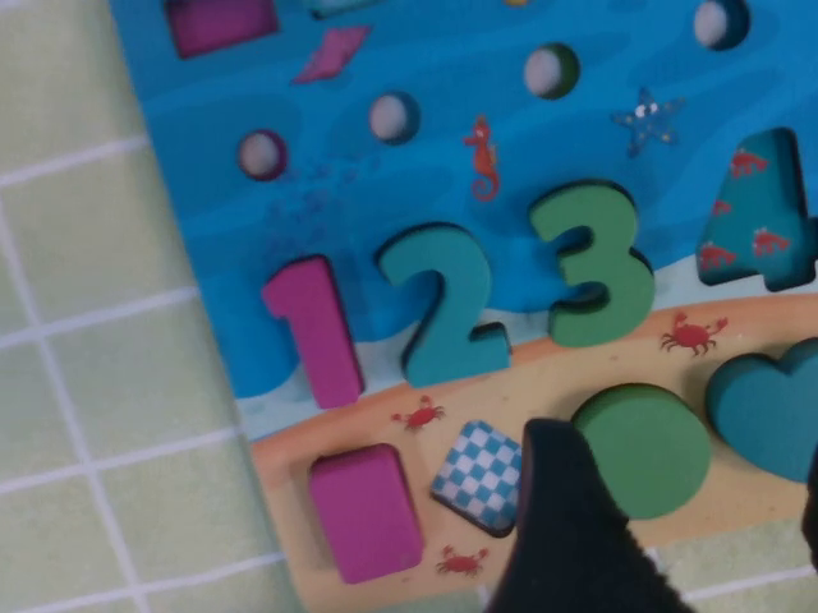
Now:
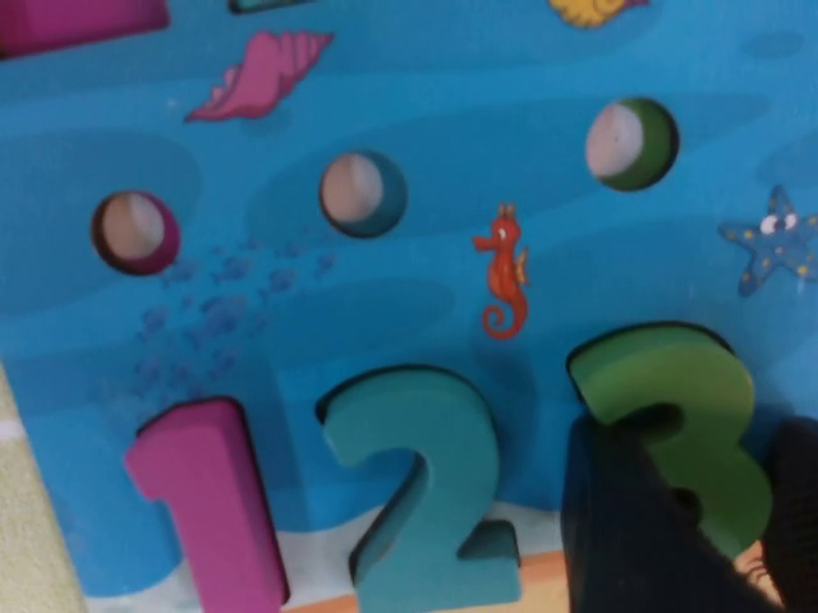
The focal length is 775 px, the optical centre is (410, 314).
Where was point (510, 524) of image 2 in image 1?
[501, 323]
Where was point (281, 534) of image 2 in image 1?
[357, 344]
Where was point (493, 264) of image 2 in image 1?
[476, 154]
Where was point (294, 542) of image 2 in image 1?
[366, 349]
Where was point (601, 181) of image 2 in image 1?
[536, 96]
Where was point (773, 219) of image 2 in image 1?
[643, 107]
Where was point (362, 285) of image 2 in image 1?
[397, 174]
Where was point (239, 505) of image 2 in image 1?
[332, 315]
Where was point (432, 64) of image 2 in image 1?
[429, 36]
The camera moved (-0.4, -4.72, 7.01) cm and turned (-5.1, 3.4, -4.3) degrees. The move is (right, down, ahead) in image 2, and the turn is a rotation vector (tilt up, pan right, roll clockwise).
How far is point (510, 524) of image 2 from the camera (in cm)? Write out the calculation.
Match in image 1: (501, 323)
Lens distortion: small
With the camera's turn undone = (501, 323) rotated by (5.1, -3.4, 4.3) degrees = (456, 259)
Parallax in y = 259 - 524 = -265 px
Pixels from centre = 259 - 314 = -55 px
Depth = (focal length * move down - pixels from centre * move ahead) / parallax = (775 * (-4.72) - (-55) * 7.01) / (-265) = (-3658 - (-385.55)) / (-265) = -3272.45 / (-265) = 12.3 cm
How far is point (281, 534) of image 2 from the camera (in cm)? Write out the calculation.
Match in image 1: (357, 344)
Lens distortion: small
With the camera's turn undone = (357, 344) rotated by (5.1, -3.4, 4.3) degrees = (311, 269)
Parallax in y = 269 - 534 = -265 px
Pixels from centre = 269 - 314 = -45 px
Depth = (focal length * move down - pixels from centre * move ahead) / parallax = (775 * (-4.72) - (-45) * 7.01) / (-265) = (-3658 - (-315.45)) / (-265) = -3342.55 / (-265) = 12.6 cm
